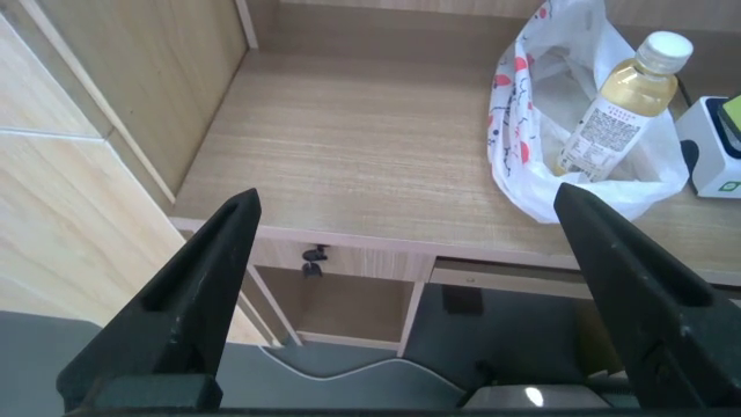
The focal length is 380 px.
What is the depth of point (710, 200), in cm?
45.2
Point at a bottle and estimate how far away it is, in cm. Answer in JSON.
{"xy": [639, 88], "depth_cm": 34.7}
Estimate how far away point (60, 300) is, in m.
0.82
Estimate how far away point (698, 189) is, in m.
0.44
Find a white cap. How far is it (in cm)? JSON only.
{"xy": [665, 50], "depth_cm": 32.3}
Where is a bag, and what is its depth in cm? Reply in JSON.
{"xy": [562, 57], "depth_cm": 56.4}
